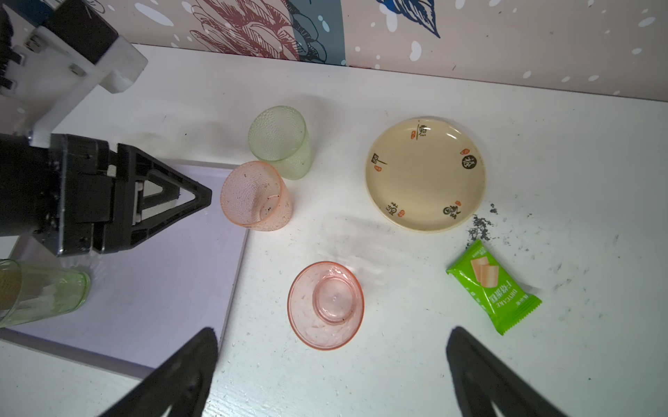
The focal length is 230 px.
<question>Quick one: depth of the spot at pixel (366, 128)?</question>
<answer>Roughly 357 millimeters.</answer>
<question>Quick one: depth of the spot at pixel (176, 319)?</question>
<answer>Roughly 311 millimeters.</answer>
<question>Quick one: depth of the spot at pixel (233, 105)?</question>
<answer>Roughly 406 millimeters.</answer>
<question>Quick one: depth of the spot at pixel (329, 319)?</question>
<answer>Roughly 287 millimeters.</answer>
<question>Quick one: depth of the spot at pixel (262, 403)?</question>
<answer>Roughly 272 millimeters.</answer>
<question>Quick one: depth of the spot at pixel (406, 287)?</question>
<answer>Roughly 286 millimeters.</answer>
